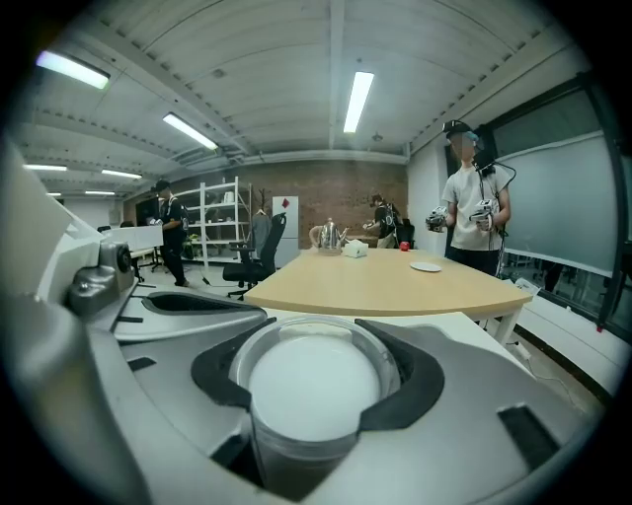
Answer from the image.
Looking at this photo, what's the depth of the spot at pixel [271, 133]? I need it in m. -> The spot at pixel [271, 133] sits about 2.49 metres away.
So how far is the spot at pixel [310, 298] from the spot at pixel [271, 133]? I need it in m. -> Just about 3.34 metres.
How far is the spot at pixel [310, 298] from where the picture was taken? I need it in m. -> Around 0.36 metres.
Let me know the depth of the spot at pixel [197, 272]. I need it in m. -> It's roughly 2.69 metres from the lens.
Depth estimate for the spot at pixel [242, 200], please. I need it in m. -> Maybe 3.04 metres.
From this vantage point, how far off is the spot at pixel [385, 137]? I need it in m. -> About 2.50 metres.
